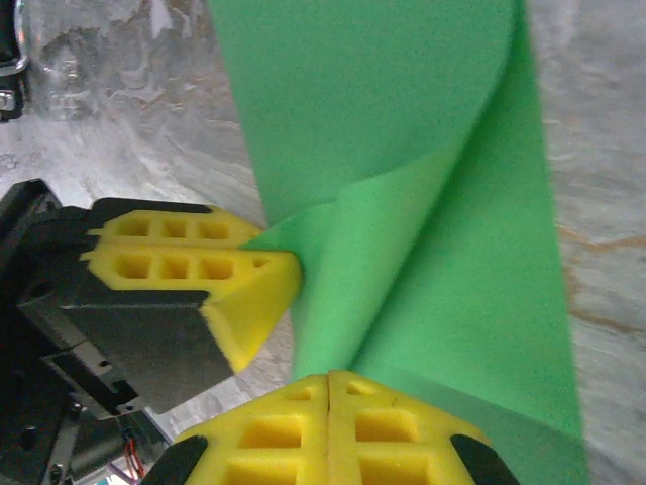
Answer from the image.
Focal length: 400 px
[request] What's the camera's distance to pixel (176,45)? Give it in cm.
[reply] 17.1 centimetres
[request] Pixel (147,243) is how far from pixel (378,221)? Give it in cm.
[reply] 7.2 centimetres
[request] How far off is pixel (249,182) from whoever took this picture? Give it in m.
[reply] 0.154 metres
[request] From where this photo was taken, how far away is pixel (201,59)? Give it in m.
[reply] 0.159 metres
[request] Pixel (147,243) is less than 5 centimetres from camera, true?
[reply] no
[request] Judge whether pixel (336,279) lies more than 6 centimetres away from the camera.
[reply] yes
